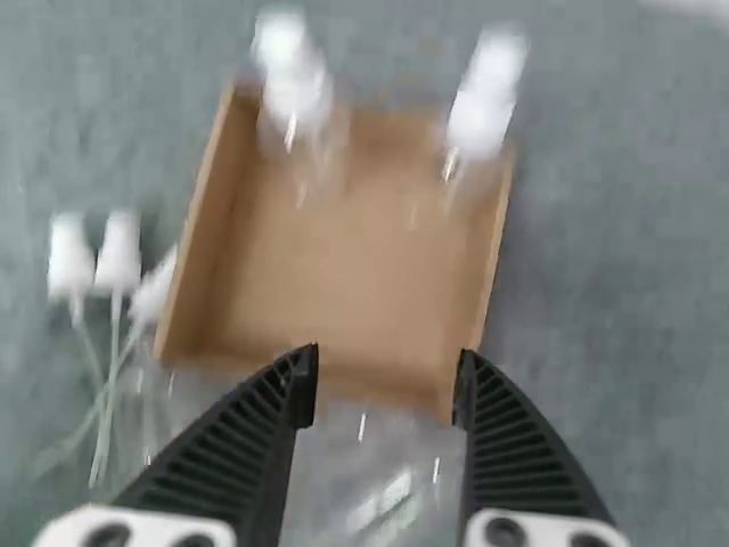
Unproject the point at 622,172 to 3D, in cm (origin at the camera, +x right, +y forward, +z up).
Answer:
(16.2, 33.7, 6.7)

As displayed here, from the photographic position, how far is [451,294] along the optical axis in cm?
33.4

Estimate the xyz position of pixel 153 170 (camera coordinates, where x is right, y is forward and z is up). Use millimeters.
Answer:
(-139, 324, 66)

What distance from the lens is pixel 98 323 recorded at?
1.006 feet

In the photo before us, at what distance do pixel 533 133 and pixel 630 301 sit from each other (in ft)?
0.414

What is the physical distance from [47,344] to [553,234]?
0.315m

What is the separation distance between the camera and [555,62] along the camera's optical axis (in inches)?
14.00

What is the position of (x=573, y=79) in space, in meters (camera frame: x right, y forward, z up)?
(0.135, 0.352, 0.133)

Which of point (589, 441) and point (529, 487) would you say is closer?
point (529, 487)

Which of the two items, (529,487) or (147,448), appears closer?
(529,487)

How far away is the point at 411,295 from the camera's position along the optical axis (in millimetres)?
334

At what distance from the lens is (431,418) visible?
301mm

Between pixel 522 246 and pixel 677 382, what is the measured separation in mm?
123

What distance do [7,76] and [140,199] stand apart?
121 millimetres

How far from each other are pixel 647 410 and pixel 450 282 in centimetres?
13.9

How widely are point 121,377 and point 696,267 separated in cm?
36.3

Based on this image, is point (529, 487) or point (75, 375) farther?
point (75, 375)

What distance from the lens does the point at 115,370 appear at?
30.4cm

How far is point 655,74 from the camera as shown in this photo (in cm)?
35.7

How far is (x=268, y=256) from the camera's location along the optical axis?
33.5 centimetres

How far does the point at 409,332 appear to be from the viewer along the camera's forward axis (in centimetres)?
33.0
